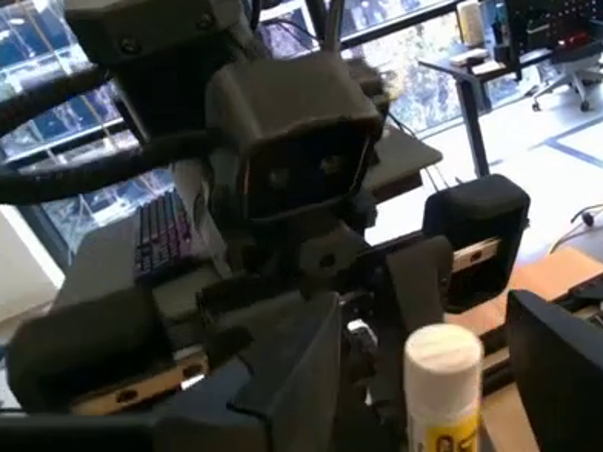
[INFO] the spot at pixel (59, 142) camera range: 330 cm
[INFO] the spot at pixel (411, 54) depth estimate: 325 cm
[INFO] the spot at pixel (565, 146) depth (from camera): 282 cm
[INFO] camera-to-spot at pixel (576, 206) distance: 226 cm
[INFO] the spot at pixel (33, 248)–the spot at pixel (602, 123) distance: 357 cm
